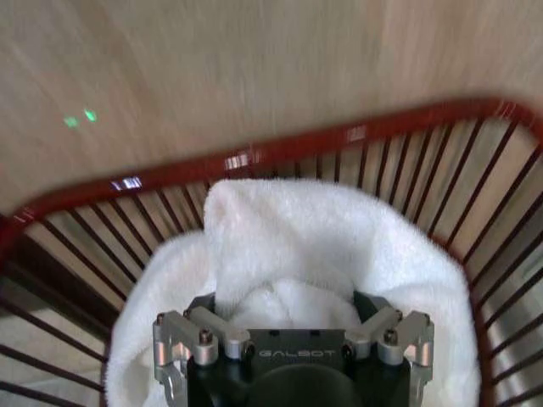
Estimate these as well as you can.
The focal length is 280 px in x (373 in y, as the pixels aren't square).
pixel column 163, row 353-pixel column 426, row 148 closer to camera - pixel column 163, row 353
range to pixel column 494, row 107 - 20cm
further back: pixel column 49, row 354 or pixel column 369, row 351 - pixel column 49, row 354
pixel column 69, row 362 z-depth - 26cm
